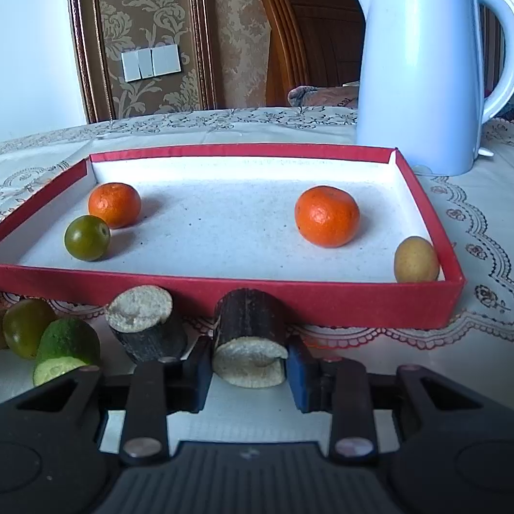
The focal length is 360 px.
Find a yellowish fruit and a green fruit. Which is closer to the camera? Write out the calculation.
Yellowish fruit: at (416, 263), depth ≈ 18.1 cm
Green fruit: at (85, 239), depth ≈ 23.2 cm
Depths: 18.1 < 23.2
Closer: yellowish fruit
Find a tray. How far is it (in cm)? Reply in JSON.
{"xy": [215, 231], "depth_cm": 26.6}
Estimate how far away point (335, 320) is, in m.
0.177
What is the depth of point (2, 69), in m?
0.742
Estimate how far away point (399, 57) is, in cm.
30.7
